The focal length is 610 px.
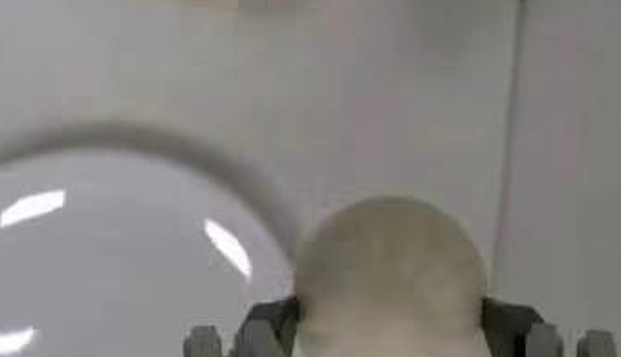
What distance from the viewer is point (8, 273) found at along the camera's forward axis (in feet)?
1.46

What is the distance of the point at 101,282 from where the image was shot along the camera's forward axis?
1.502 ft

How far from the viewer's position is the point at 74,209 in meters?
0.45

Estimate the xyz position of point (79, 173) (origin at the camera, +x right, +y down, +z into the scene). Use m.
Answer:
(-0.164, -0.004, 0.448)

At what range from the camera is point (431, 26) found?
531 mm

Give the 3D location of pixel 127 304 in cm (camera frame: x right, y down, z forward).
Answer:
(-13.4, 9.3, 46.1)

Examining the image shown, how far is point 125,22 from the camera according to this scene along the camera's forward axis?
0.47 metres

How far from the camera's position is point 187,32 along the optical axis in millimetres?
484

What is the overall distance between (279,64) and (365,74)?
0.242 feet

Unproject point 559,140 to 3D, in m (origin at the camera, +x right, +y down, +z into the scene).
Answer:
(0.233, -0.036, 0.550)

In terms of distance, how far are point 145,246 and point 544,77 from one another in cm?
38.1

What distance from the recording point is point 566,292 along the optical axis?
21.40 inches

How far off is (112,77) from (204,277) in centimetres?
16.6

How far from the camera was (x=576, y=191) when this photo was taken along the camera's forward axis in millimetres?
551

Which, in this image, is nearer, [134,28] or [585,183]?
[134,28]

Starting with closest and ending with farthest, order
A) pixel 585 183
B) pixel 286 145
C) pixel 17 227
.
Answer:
pixel 17 227, pixel 286 145, pixel 585 183

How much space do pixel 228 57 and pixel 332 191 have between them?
136 millimetres

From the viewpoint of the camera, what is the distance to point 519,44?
0.55 metres

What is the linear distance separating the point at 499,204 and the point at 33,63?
39.4 centimetres

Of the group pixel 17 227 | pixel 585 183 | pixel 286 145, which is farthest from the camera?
pixel 585 183

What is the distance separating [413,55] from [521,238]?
19.2cm

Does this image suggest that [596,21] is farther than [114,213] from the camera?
Yes

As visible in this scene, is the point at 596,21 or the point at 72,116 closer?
the point at 72,116
